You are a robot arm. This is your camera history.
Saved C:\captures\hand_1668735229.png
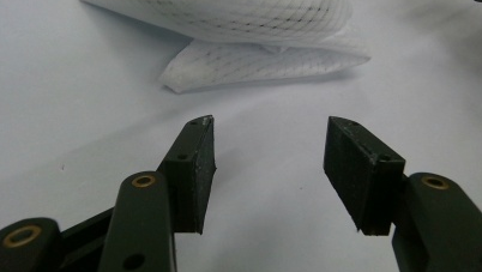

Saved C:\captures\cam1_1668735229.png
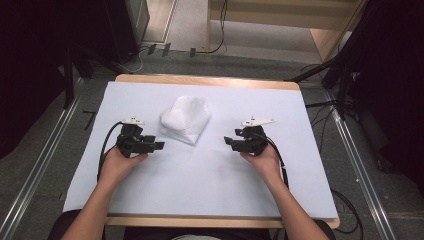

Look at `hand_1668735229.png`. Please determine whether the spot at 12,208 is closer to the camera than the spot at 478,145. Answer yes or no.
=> Yes
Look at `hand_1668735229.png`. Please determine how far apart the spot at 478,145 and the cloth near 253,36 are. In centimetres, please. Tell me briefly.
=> Roughly 19.8 cm.
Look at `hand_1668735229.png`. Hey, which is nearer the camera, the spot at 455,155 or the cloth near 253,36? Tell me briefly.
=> The cloth near 253,36 is closer to the camera.
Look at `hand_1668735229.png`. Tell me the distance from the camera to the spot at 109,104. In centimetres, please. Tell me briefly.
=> Roughly 13.3 cm.
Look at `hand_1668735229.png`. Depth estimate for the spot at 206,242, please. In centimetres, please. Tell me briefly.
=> 11.9 cm from the camera.
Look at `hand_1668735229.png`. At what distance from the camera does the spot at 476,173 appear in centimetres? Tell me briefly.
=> Around 18.6 cm.
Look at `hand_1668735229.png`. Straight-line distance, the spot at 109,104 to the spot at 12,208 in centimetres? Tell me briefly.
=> That's roughly 5.8 cm.
